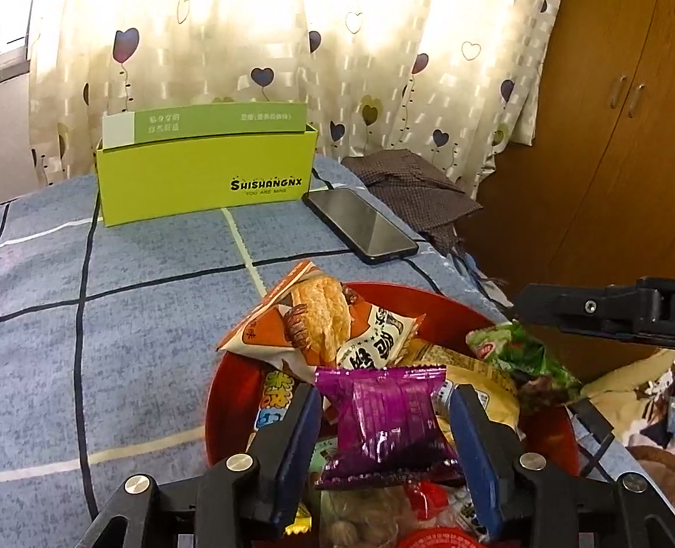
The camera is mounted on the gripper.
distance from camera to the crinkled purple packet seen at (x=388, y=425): 0.122 meters
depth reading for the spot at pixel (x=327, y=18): 0.603 meters
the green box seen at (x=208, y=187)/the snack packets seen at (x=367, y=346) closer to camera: the snack packets
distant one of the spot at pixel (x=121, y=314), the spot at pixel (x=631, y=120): the spot at pixel (x=631, y=120)
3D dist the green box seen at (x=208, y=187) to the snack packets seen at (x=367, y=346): 0.308 meters
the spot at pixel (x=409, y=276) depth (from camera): 0.356 meters
